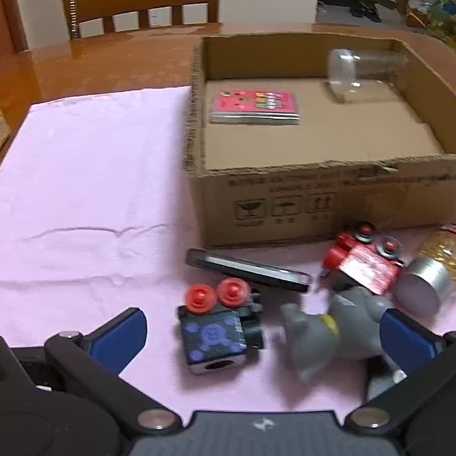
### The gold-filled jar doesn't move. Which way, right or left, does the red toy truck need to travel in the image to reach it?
Right.

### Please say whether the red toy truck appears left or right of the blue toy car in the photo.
Right.

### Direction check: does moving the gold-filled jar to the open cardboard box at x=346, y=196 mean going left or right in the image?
Left.

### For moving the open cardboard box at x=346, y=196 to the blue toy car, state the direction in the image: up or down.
Down.

